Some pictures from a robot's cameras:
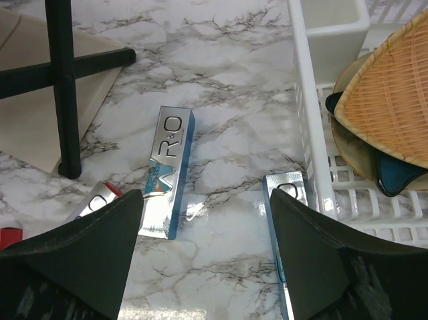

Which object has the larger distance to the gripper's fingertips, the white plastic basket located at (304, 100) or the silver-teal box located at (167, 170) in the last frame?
The silver-teal box.
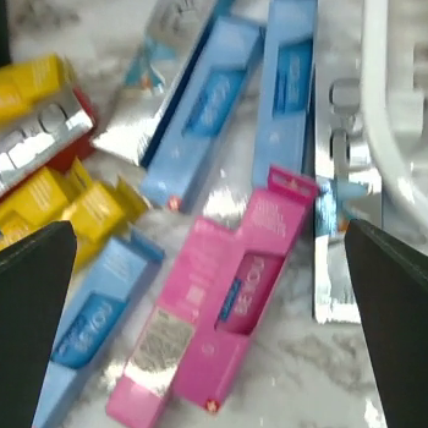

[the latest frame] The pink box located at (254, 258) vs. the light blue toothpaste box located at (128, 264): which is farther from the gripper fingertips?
The light blue toothpaste box.
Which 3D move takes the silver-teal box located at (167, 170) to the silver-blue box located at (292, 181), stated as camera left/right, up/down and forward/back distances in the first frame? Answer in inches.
Right 6.4 in, down 0.5 in, back 1.0 in.
